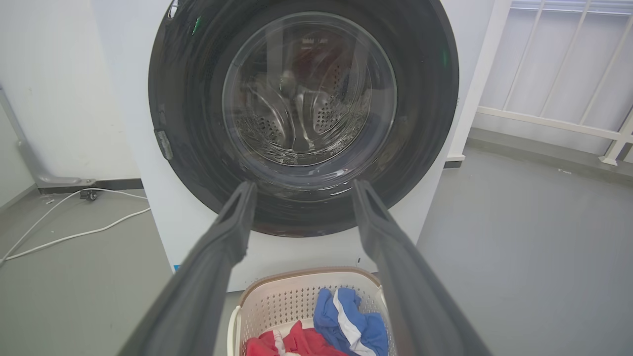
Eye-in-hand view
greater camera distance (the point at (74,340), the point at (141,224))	The point at (141,224).
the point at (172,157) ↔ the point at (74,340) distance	21.1 inches.
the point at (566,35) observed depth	49.8 inches.
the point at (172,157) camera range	15.0 inches.
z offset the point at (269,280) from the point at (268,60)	4.7 inches.
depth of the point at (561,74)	52.9 inches.
